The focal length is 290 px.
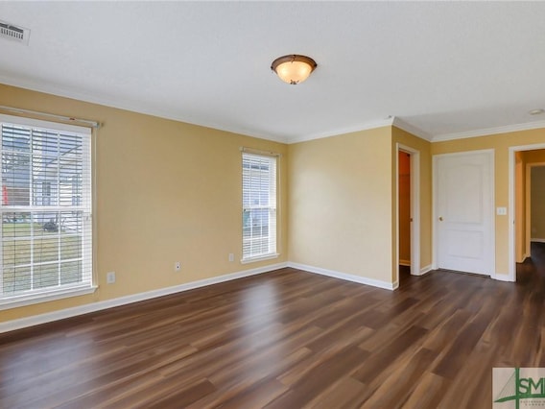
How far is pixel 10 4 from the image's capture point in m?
1.87

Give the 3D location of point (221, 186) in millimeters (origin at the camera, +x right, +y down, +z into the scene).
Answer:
(-806, -282, 4627)

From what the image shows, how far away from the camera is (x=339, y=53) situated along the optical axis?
2.33 metres

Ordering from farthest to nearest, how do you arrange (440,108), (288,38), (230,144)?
1. (230,144)
2. (440,108)
3. (288,38)

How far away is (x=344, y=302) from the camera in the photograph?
12.0 feet

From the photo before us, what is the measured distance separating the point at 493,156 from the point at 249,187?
408 centimetres

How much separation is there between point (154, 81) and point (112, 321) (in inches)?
101

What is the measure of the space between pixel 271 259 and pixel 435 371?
3.50 m

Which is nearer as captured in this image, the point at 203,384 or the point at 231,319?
the point at 203,384

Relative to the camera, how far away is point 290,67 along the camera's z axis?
2437 mm

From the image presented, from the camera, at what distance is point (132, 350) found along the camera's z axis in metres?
2.54

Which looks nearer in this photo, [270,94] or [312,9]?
[312,9]

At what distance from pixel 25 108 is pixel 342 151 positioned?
4068mm

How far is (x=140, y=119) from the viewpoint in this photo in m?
3.79

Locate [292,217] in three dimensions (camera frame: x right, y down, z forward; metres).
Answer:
(0.39, 0.25, 5.64)

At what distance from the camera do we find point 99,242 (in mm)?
3453

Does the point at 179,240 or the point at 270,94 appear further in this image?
the point at 179,240

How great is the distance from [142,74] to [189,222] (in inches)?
81.2

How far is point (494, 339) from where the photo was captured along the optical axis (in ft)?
8.58

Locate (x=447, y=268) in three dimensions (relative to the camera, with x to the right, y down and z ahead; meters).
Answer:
(3.21, 1.17, 5.17)

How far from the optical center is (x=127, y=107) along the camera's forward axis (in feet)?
12.0

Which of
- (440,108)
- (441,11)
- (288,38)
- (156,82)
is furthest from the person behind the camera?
(440,108)

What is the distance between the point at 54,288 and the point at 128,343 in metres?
1.20
